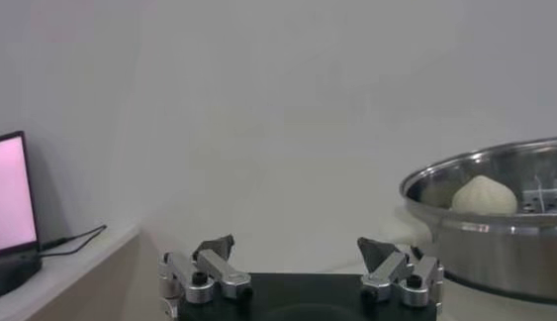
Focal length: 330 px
### Can you tell how far the steamer located at <521, 247> is from the camera? No need to be exact.
25 cm

### In this picture, how far from the camera is the spot at <261, 121>? No need to be exact.
65 cm

### Straight-line distance, the steamer located at <521, 247> to the spot at <261, 121>? No need to be exact.
48 cm

### Depth estimate for the spot at <132, 133>, please. No need to be exact.
66 cm

### Find the depth of the spot at <435, 249>. No need to be exact.
32 cm

### Distance of the spot at <503, 120> from the lens? No need to be exact.
63 cm

### Find the distance between the spot at <503, 120> and the spot at <435, 249>. No need to be exact.
45 cm

### Give me the range from the camera to the spot at <396, 81>. No need to be exact.
63 cm

